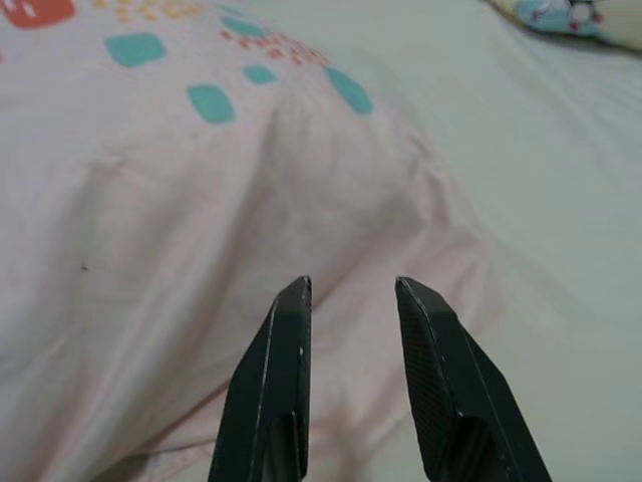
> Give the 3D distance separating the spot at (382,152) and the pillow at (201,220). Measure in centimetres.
11.4 cm
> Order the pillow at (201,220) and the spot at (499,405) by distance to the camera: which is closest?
the spot at (499,405)
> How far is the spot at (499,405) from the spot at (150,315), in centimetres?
14.2 cm
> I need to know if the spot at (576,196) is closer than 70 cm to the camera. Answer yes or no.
yes
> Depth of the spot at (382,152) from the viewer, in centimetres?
23.6 cm
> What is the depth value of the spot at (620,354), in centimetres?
24.2 cm
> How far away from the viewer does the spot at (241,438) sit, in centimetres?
6.5 cm
